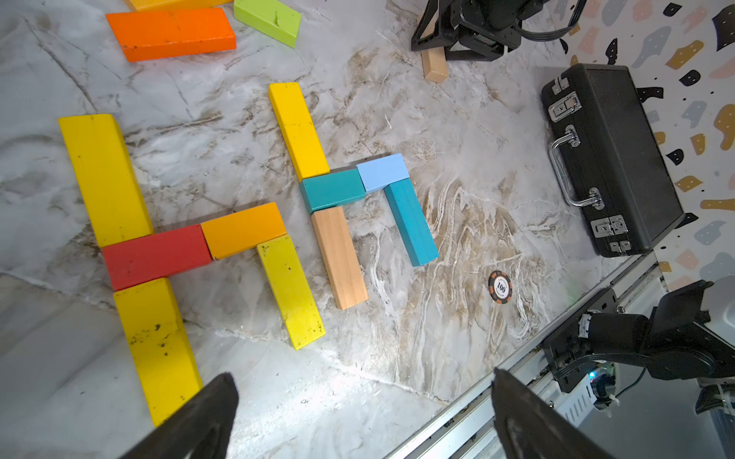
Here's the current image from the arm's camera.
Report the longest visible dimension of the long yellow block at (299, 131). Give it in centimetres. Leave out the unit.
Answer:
9.1
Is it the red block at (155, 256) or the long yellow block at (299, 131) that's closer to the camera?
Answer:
red block
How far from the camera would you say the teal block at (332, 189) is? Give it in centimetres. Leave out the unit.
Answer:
25.0
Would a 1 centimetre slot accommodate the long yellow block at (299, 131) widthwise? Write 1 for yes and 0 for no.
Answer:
0
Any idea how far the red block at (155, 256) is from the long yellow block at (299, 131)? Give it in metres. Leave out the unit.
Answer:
0.153
